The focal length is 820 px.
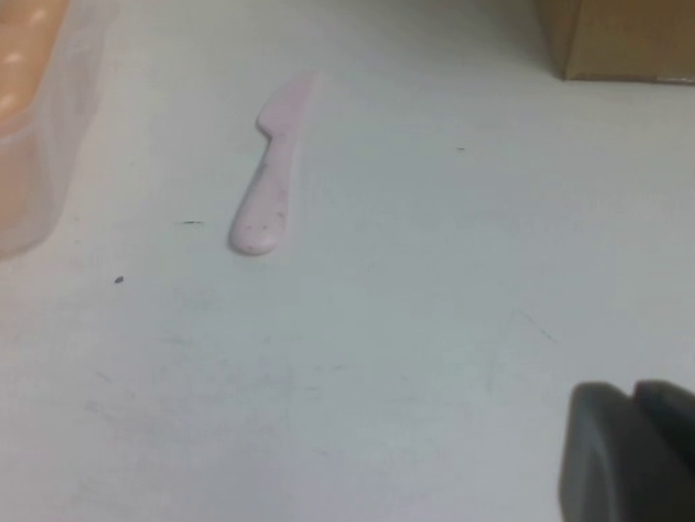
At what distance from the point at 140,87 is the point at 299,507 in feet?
0.925

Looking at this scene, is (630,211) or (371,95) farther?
(371,95)

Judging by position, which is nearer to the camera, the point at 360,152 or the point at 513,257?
the point at 513,257

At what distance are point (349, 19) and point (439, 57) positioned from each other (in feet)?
0.225

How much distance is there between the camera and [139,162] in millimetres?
395

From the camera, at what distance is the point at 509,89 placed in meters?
0.449

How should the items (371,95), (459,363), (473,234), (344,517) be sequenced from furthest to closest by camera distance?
1. (371,95)
2. (473,234)
3. (459,363)
4. (344,517)

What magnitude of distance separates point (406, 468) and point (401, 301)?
0.079 metres

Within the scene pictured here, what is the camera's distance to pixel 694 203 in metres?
0.372

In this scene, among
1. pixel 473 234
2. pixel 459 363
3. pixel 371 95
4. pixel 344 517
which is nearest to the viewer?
pixel 344 517

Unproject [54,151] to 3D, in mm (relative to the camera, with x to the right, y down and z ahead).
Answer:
(-124, -47, 347)

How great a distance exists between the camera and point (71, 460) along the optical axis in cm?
26.2

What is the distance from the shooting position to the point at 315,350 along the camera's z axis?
0.300m

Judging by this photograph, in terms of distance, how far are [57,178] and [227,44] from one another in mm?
169

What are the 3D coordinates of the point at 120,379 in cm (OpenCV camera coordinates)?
(-8.1, 4.2, 28.8)

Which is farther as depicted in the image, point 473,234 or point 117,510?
point 473,234

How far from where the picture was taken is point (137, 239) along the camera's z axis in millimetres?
349

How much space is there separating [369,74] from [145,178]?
14.8 cm

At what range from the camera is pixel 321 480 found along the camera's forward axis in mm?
255

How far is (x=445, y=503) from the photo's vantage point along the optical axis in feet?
0.813

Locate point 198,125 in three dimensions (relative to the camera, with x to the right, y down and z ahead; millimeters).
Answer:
(-76, -69, 419)

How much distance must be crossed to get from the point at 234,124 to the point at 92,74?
85mm

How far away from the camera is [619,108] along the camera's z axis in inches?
17.13
